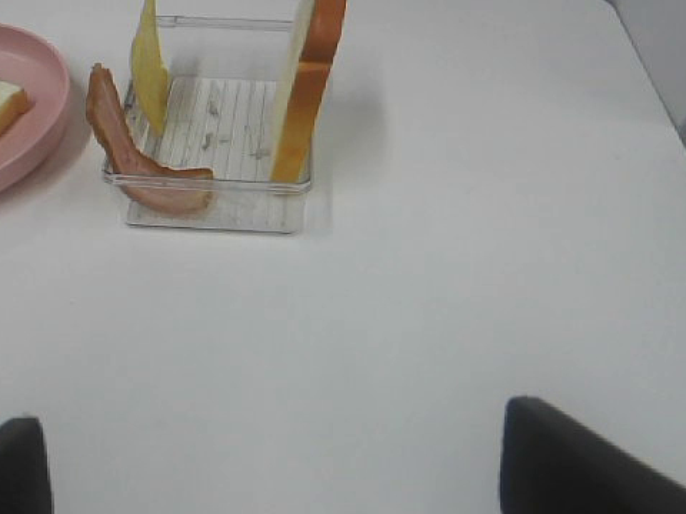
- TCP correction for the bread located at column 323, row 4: 4.2 cm to the right; 6.8 cm up
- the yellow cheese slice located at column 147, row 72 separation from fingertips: 44.8 cm
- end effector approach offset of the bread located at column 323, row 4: 35.1 cm
